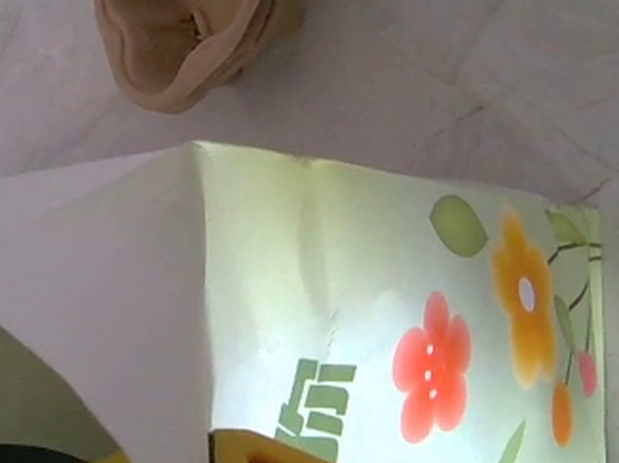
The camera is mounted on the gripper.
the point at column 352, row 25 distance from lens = 342 mm
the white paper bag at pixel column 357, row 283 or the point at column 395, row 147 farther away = the point at column 395, row 147
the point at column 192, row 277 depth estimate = 94 mm
